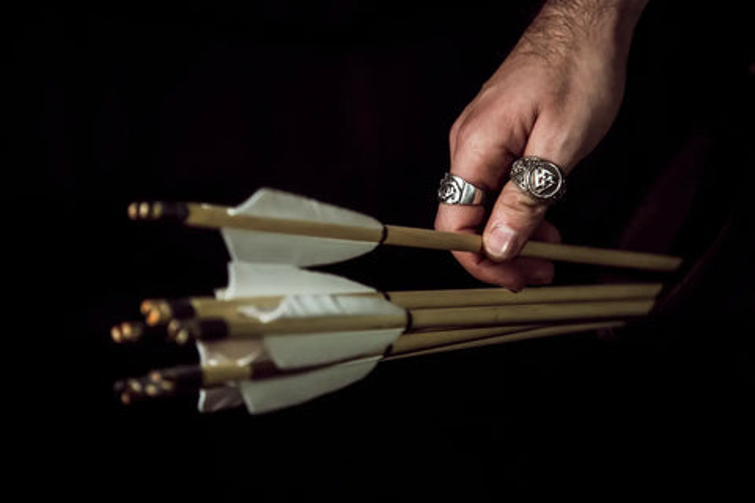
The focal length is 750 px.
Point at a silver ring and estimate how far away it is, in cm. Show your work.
Location: (540, 179)
Endpoints: (513, 164), (563, 194)
Apparent size = √((563 - 513)² + (194 - 164)²) = 58 px
Physical size ≈ 3.0 cm
Distance from the camera = focal length · physical size / apparent size = 750 · 3.0 / 58 = 38.8 cm
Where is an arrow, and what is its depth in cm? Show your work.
Location: (351, 231)
Endpoints: (129, 212), (677, 264)
Apparent size = √((677 - 129)² + (264 - 212)²) = 550 px
Physical size ≈ 21.7 cm
Distance from the camera = focal length · physical size / apparent size = 750 · 21.7 / 550 = 29.6 cm
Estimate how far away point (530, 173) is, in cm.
38.6
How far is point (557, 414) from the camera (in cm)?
50.5
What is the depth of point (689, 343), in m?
0.488
